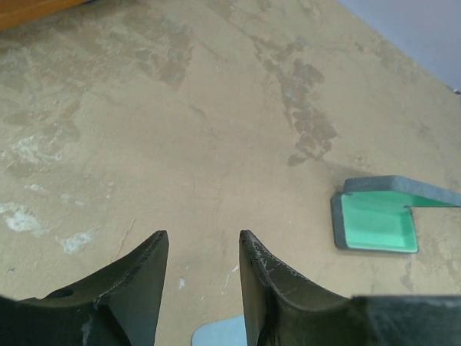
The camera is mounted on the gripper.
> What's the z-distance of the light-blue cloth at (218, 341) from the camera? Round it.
25 centimetres
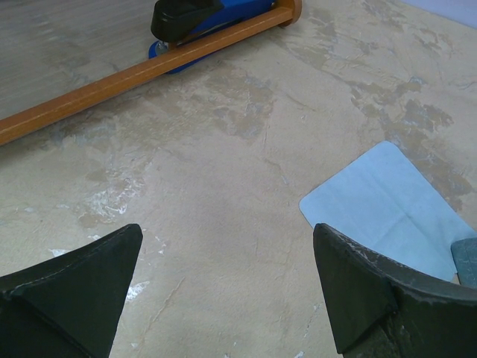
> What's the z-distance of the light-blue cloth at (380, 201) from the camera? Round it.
27 centimetres
